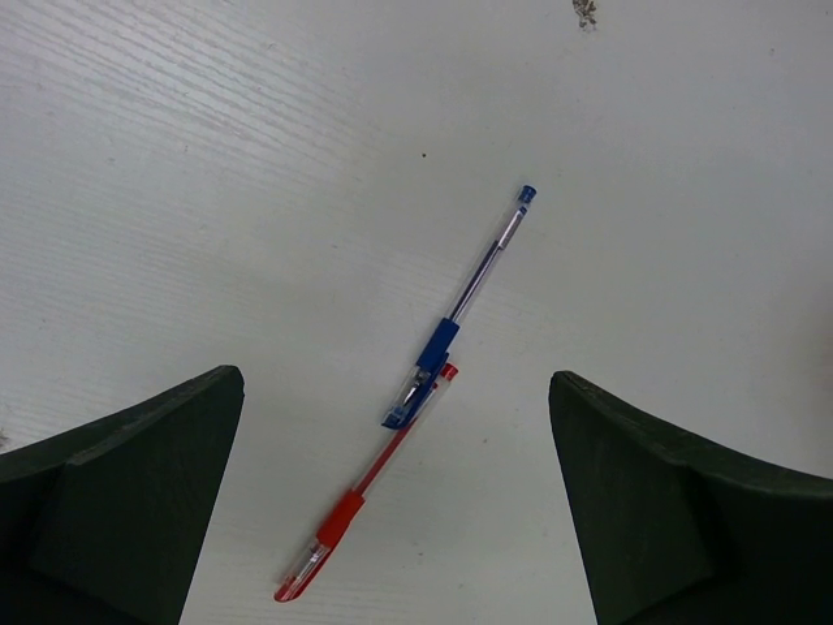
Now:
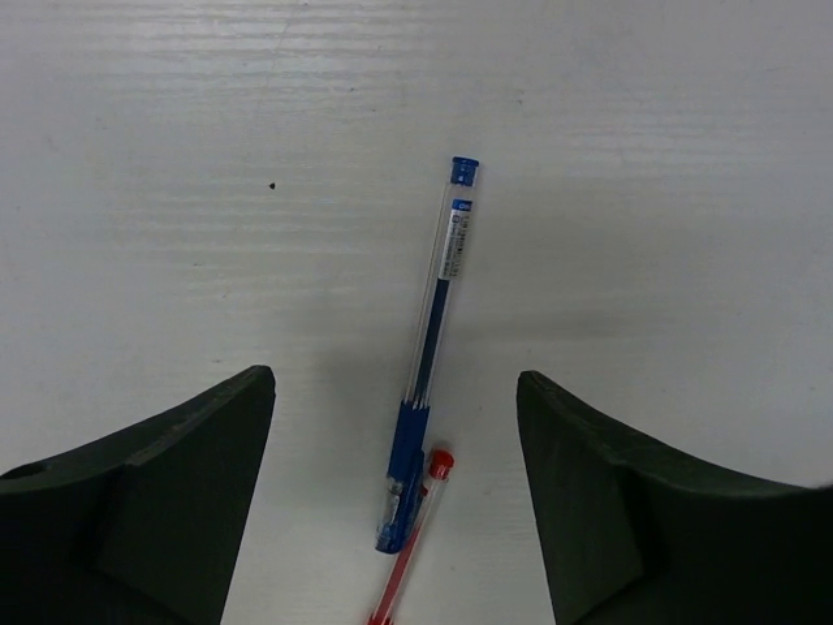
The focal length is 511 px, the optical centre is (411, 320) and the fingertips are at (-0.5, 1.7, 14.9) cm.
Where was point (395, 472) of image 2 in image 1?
[423, 363]
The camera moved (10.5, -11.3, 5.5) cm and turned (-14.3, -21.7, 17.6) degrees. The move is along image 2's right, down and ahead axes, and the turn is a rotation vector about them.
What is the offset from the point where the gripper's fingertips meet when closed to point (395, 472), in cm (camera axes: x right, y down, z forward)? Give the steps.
In image 1: (423, 363)
Lens distortion: small
Without the rotation = (423, 363) rotated by (14.3, 21.7, -17.6) degrees = (621, 195)
Parallax in y = 195 − 472 = -277 px
Pixels from centre = 195 − 320 = -125 px
Depth = (focal length × move down − pixels from centre × move ahead) / parallax = (511 × (-11.3) − (-125) × 5.5) / (-277) = (-5774.3 − (-687.5)) / (-277) = -5086.8 / (-277) = 18.4 cm
Right of the camera = (x − centre x) × depth / focal length = (395 − 411) × 18.4 / 511 = -0.6 cm
Down from the camera = (y − centre y) × depth / focal length = (472 − 320) × 18.4 / 511 = 5.5 cm
Offset = (right, down, depth) − fingertips = (-0.6, 5.5, 18.4) − (-0.5, 1.7, 14.9) = (-0.1, 3.8, 3.5) cm
Between the fingers? no
